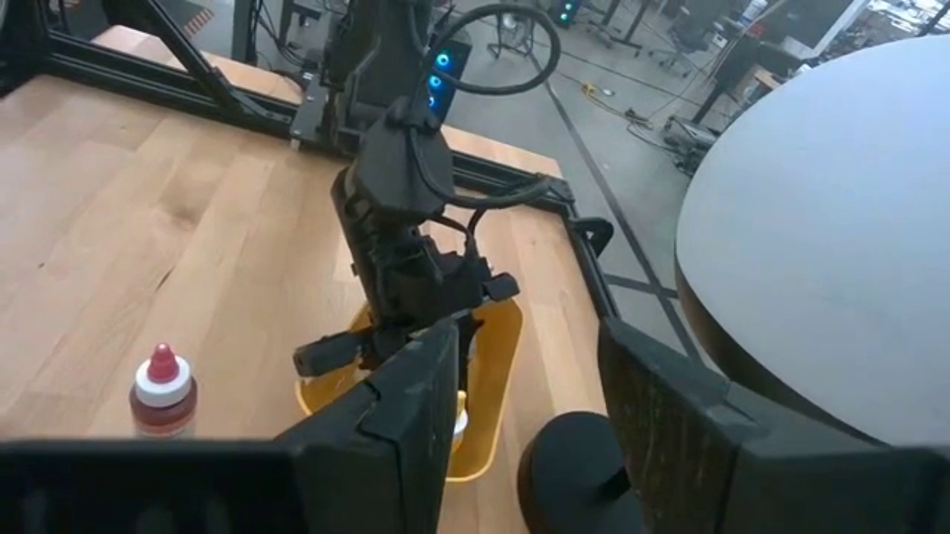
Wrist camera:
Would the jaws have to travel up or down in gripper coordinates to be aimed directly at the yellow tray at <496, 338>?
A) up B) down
B

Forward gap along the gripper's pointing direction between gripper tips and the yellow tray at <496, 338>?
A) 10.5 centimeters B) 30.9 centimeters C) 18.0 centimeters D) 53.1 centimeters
B

